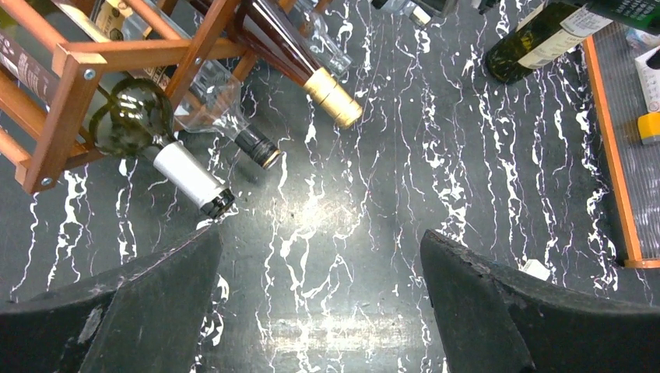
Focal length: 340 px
How far does the spot at pixel (254, 273) lie from the point of view of this shot?
=> Looks like 42.4cm.
How much distance separates the camera from the spot at pixel (314, 162)?
=> Looks like 46.7cm.
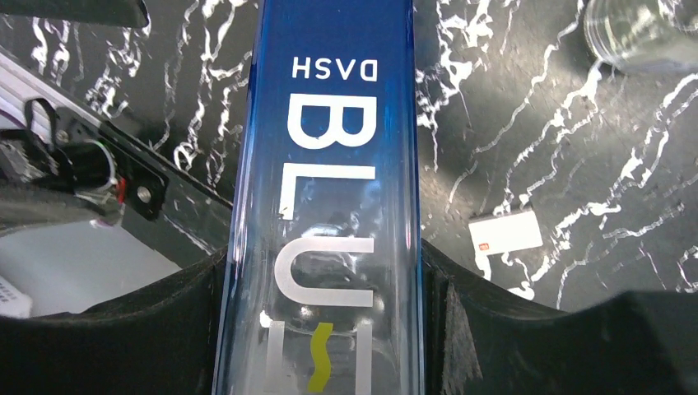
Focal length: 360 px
How far does the spot at pixel (127, 377) lie from the point of view of this shot?
=> Looks like 6.1cm.
How much distance separates the camera from the spot at pixel (546, 200)?
=> Looks like 30.4cm.
